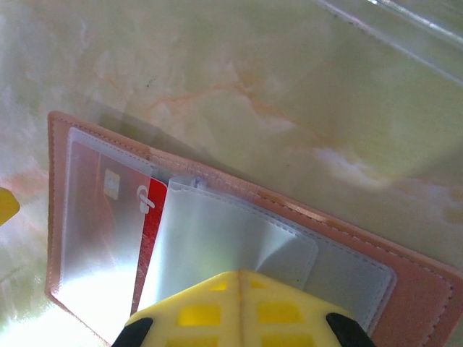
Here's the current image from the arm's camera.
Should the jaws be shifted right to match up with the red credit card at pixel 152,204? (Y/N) N
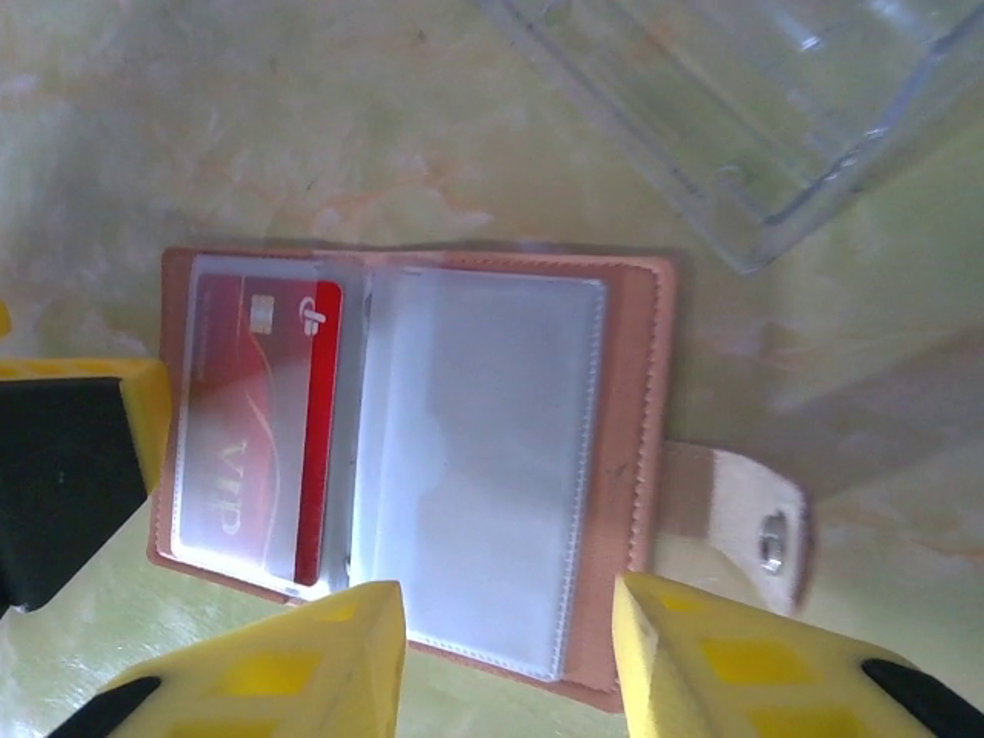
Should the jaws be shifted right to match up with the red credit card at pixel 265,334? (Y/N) N
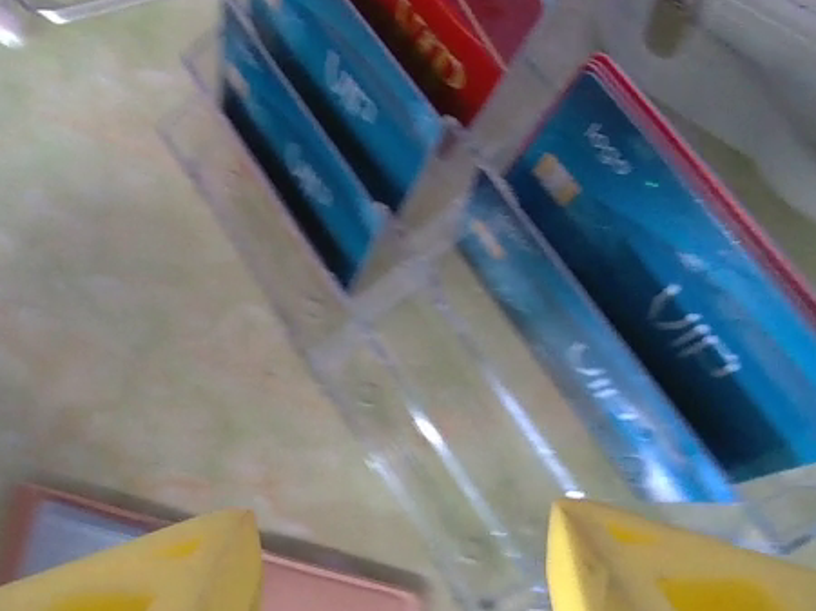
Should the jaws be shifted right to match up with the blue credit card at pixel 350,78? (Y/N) N
